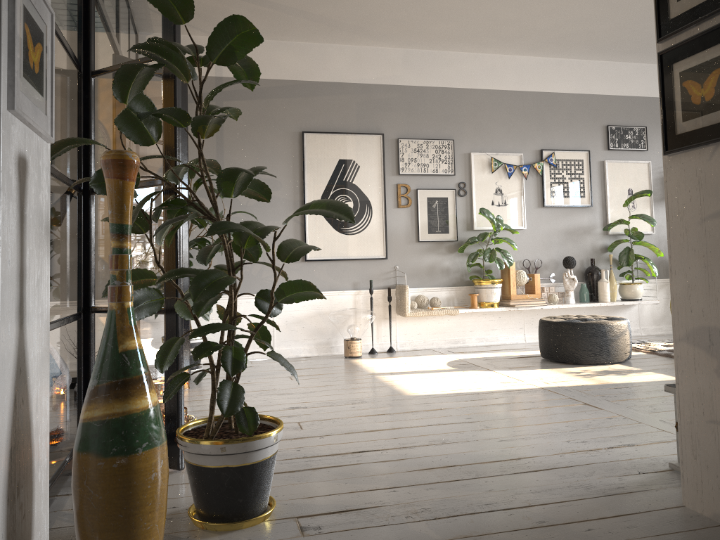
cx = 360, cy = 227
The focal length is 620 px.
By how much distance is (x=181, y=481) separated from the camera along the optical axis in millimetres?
2454

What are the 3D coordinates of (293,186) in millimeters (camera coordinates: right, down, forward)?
(-630, -387, 5895)

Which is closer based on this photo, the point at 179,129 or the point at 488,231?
the point at 179,129

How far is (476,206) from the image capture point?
6317mm

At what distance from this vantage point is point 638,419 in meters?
3.20

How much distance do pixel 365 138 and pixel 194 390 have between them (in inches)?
115

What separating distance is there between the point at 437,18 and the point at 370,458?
13.3ft

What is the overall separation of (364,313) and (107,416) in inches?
165

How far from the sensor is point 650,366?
4.75 meters

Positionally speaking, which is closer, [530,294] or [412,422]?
[412,422]

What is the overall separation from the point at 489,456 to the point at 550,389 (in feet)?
4.97

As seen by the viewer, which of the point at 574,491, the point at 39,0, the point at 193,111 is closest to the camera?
the point at 39,0

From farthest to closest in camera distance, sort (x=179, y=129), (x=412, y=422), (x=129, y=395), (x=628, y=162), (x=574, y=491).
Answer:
(x=628, y=162), (x=412, y=422), (x=179, y=129), (x=574, y=491), (x=129, y=395)

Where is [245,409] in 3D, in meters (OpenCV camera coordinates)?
(-0.37, 0.59, 2.03)

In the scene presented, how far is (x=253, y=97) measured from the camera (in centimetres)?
586

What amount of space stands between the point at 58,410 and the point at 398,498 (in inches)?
52.9

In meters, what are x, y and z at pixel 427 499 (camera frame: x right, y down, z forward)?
(0.24, 0.96, 2.19)

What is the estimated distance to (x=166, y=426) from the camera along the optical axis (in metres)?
2.59

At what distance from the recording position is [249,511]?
201 cm

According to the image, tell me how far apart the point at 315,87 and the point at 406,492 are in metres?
4.44

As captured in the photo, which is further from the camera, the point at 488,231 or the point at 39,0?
the point at 488,231

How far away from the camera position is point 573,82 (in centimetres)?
672

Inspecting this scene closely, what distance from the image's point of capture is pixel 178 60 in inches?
85.3
